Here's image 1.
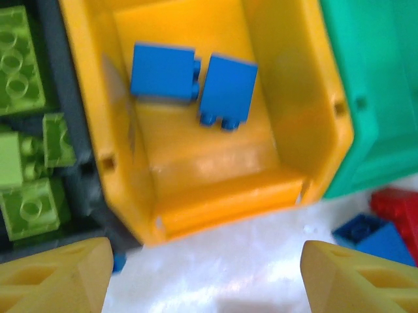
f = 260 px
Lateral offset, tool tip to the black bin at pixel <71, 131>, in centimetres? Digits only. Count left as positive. 6.1
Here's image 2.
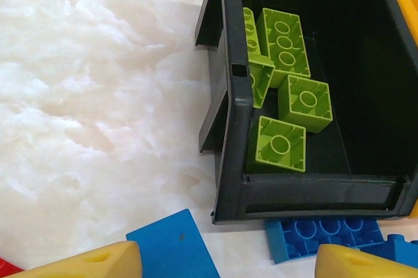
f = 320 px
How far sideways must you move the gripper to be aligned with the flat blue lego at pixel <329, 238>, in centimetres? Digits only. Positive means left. -5.9
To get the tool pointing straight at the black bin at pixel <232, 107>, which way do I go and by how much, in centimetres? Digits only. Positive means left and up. (-0.2, 2.5)
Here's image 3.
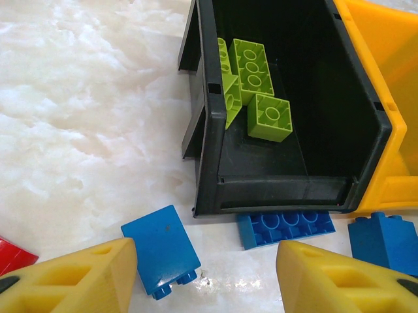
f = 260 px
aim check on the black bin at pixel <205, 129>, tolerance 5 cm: Yep.
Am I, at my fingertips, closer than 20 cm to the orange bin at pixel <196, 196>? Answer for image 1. Yep.
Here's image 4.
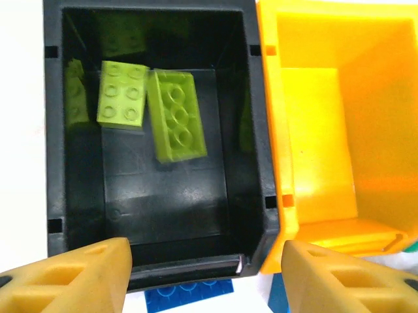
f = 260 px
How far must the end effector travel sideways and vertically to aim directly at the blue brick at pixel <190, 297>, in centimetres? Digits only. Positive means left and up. (1.2, -10.0)
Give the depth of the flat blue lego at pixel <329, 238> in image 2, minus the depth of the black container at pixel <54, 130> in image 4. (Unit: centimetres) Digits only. 5.6
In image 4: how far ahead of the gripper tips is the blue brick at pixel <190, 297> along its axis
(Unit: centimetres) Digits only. 5.3
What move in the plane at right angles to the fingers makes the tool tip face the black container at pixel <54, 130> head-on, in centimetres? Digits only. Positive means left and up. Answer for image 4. (7.7, 2.8)
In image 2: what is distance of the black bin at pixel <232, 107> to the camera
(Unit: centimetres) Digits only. 13.8
